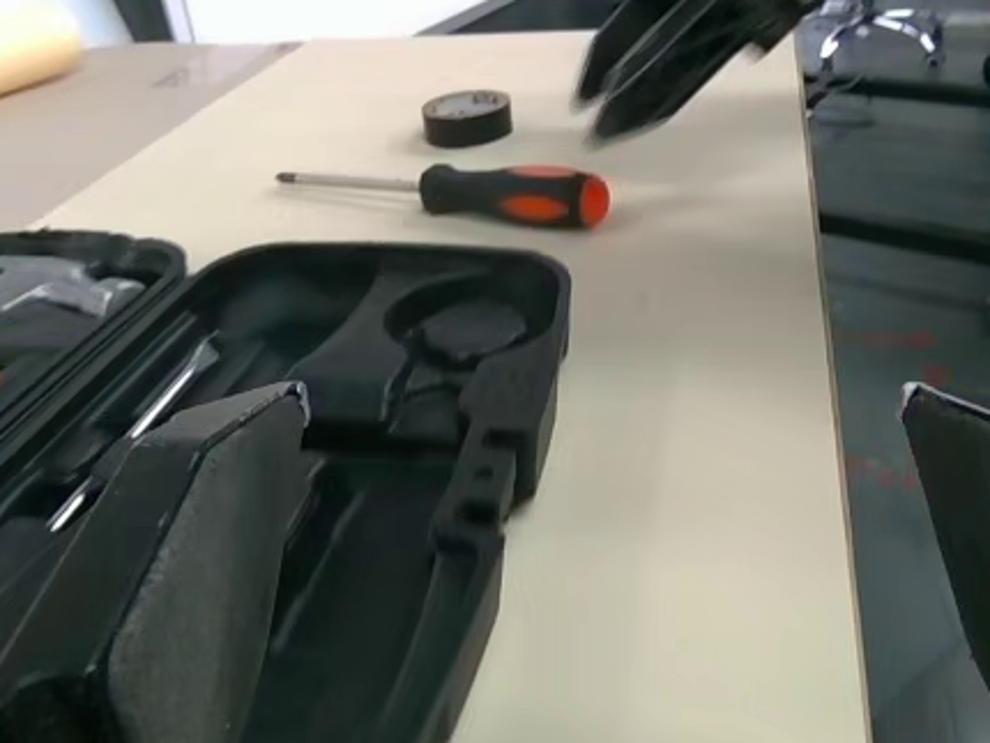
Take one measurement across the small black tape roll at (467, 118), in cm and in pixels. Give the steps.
Actual size ~ 4.6 cm
Opposite edges: (425, 123), (509, 115)
Apparent size = sqrt((509 - 425)**2 + (123 - 115)**2) = 84 px
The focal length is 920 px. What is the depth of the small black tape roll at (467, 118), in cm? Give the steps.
Distance = focal length * actual size / apparent size = 920 * 4.6 / 84 = 50.4 cm
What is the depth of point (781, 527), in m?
0.23
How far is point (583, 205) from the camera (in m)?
0.38
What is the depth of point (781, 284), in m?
0.33
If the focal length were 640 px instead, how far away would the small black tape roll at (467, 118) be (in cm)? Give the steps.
Distance = focal length * actual size / apparent size = 640 * 4.6 / 84 = 35.0 cm
